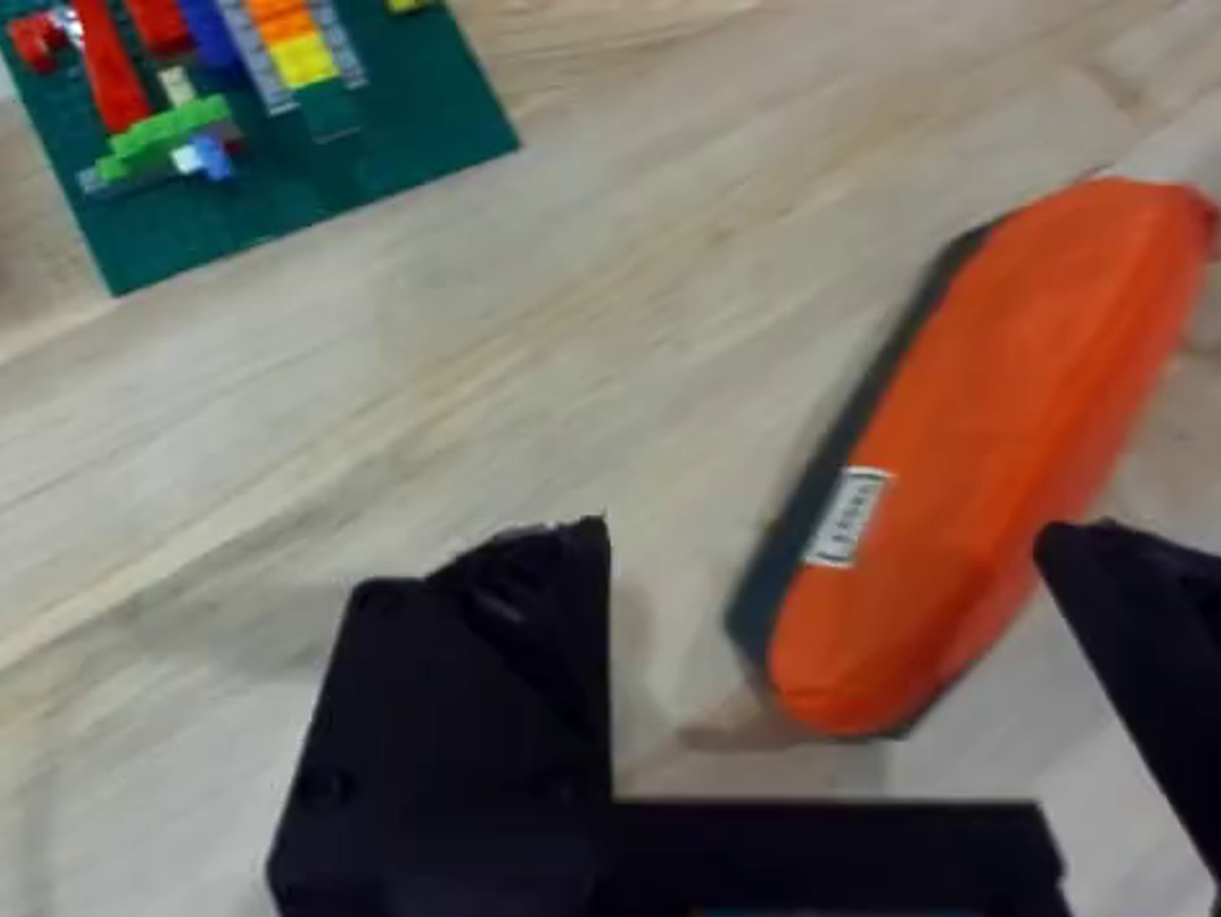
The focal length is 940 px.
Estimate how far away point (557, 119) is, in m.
0.377
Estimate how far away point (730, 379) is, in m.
0.363
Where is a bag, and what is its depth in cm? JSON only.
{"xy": [1008, 439], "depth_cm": 27.1}
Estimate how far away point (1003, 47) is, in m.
0.423
